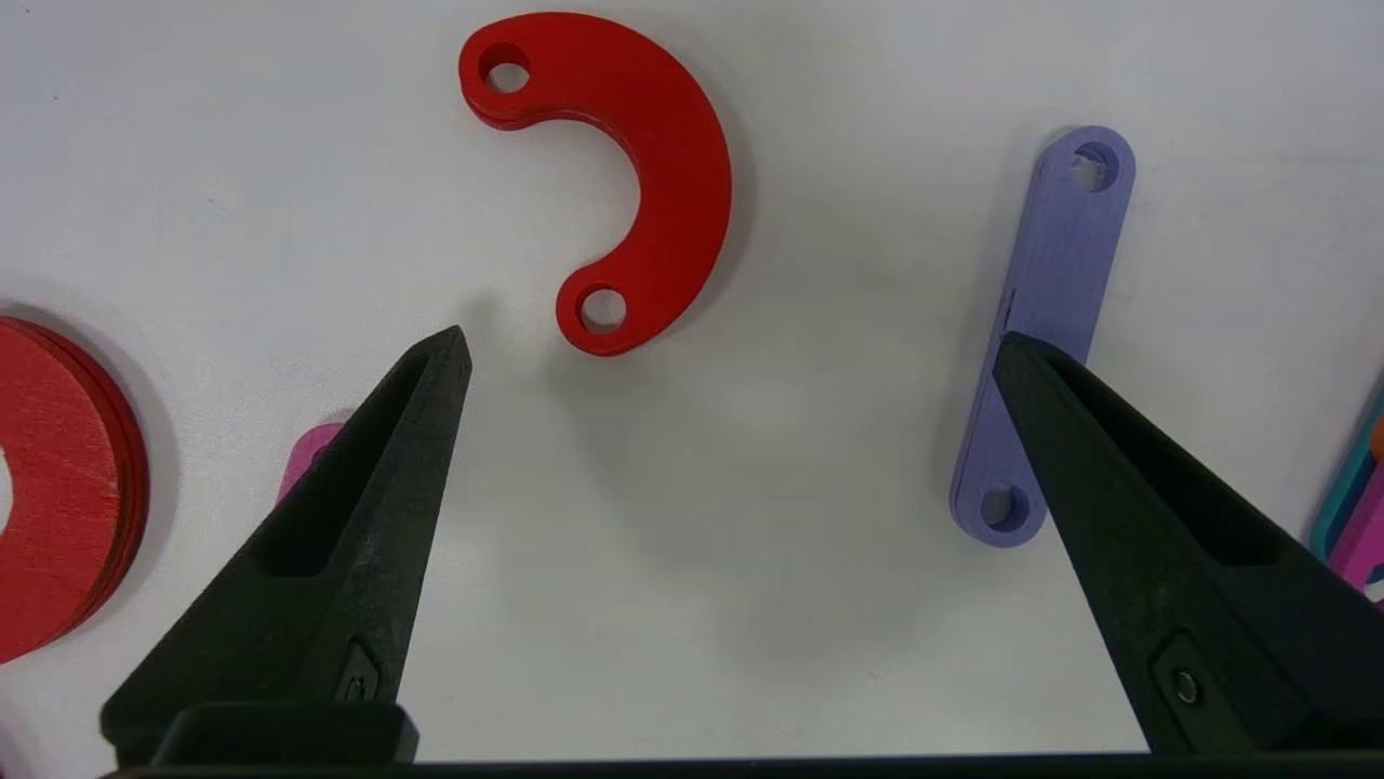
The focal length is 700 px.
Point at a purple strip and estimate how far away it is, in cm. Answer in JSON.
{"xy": [1074, 209], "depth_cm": 14.2}
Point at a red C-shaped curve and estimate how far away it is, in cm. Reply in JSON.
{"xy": [608, 82], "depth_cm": 13.9}
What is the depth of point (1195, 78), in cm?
15.1
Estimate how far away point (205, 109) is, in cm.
14.3
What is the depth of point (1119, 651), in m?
0.089
